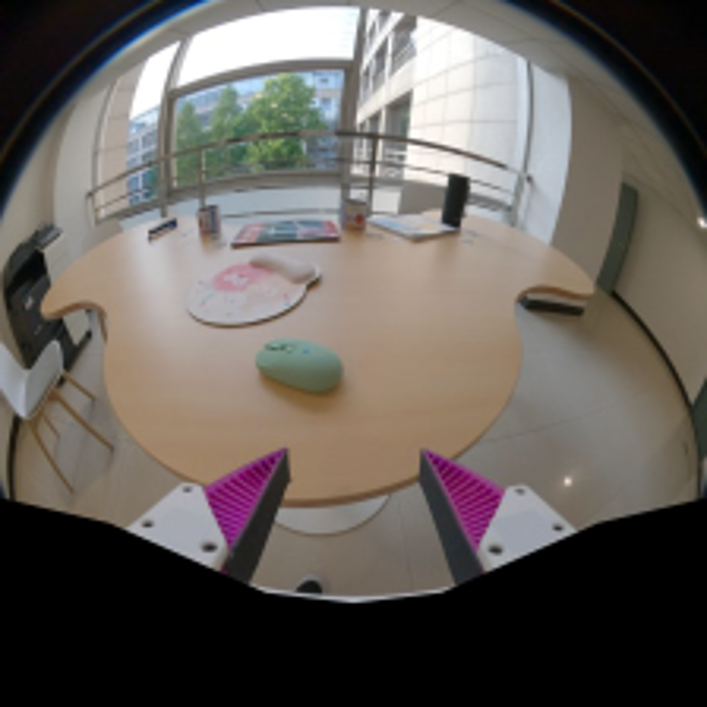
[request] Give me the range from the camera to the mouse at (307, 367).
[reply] It's about 29 cm away.
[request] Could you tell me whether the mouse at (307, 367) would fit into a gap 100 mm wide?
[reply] yes
